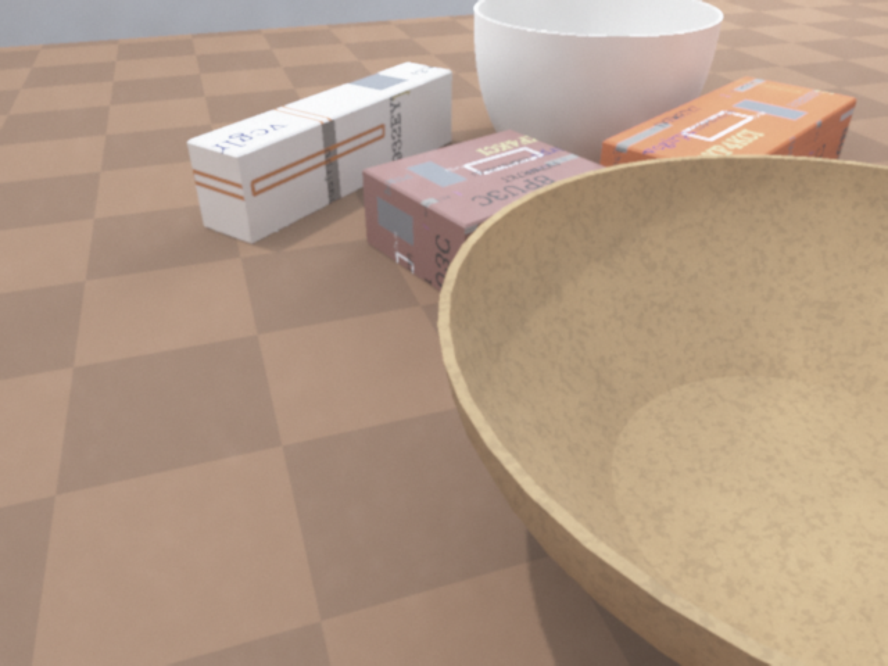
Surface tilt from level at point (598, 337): 42 deg
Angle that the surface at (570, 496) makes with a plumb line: 49 deg
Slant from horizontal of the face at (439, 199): 0 deg
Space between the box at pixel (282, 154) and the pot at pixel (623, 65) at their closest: 1.3 centimetres
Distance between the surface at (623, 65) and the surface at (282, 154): 14.6 centimetres
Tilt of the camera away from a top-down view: 56 deg
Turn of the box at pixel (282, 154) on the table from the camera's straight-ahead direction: 34 deg
